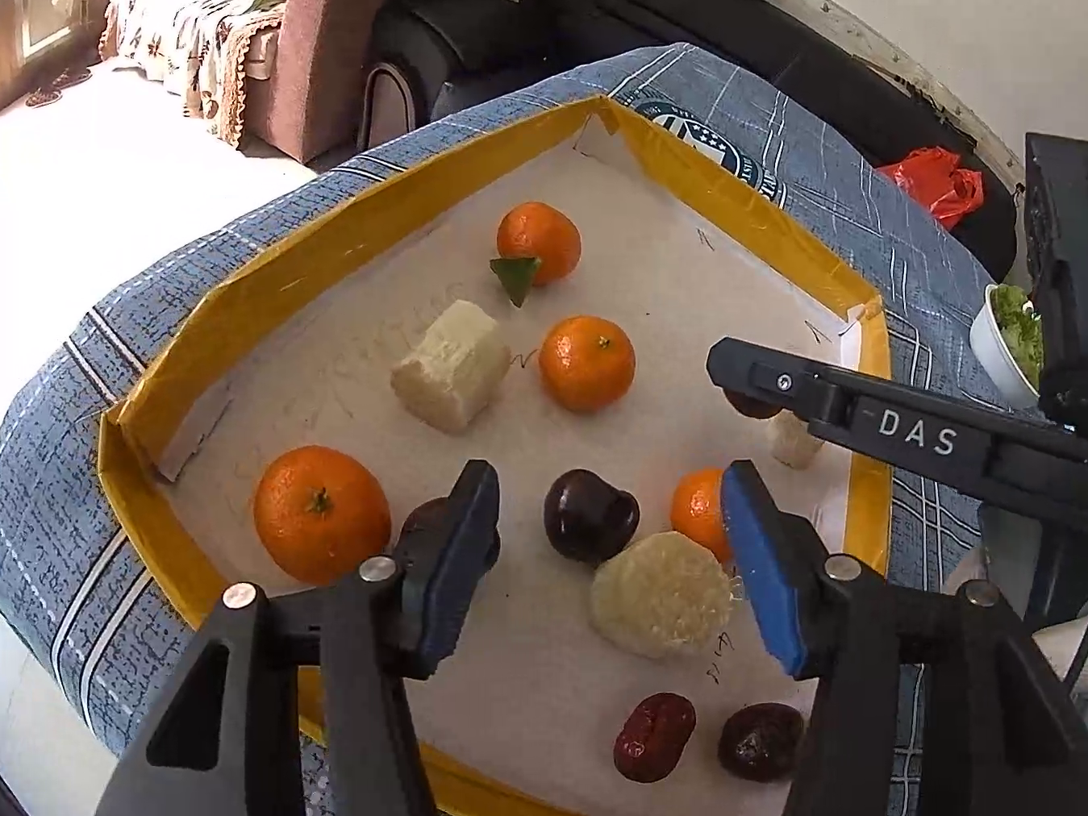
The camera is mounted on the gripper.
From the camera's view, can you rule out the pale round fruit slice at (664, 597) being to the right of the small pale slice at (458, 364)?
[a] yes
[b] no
[b]
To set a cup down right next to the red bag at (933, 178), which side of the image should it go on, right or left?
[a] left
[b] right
[b]
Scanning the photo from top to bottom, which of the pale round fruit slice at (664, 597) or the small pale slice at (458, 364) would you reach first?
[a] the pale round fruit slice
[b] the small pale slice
[b]
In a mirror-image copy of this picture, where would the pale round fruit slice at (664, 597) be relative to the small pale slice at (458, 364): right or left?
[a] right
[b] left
[b]
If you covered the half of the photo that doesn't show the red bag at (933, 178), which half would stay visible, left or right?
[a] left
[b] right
[b]
